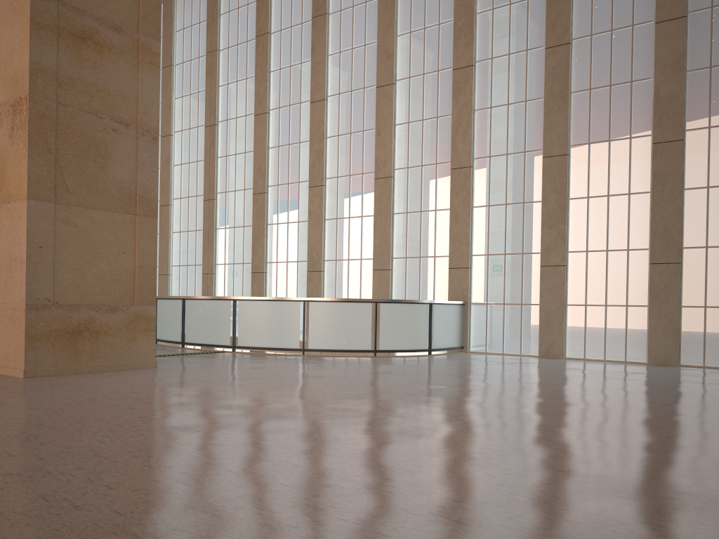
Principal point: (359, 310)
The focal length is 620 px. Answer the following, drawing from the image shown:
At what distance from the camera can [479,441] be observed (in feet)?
23.6

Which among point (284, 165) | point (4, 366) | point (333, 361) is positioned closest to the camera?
point (4, 366)

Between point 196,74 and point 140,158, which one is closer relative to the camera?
point 140,158

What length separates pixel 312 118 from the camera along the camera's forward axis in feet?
84.4

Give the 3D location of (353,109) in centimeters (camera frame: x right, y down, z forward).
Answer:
(-24, -798, 2465)

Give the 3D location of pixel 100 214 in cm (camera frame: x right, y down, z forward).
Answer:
(-562, -208, 1349)

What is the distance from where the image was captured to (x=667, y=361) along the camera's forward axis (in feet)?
58.5

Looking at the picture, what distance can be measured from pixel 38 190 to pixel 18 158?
30.4 inches

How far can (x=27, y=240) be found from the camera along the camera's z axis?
12.2 metres

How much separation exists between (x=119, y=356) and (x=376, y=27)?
55.2 ft

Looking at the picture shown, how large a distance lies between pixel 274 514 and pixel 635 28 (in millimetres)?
19310

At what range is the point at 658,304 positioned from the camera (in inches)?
708

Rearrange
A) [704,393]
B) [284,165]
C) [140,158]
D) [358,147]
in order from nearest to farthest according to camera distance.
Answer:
[704,393] → [140,158] → [358,147] → [284,165]

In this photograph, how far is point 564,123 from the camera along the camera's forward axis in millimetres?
19612

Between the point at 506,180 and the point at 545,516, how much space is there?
57.9ft

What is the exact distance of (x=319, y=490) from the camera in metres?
5.17

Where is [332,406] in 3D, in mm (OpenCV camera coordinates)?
(-412, 1470, 9464)

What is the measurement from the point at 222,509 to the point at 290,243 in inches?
883

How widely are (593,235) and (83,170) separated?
47.3 feet

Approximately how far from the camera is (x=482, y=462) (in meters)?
6.22

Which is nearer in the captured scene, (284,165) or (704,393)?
(704,393)

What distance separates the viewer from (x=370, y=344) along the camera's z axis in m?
18.9

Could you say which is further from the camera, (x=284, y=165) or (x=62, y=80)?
(x=284, y=165)
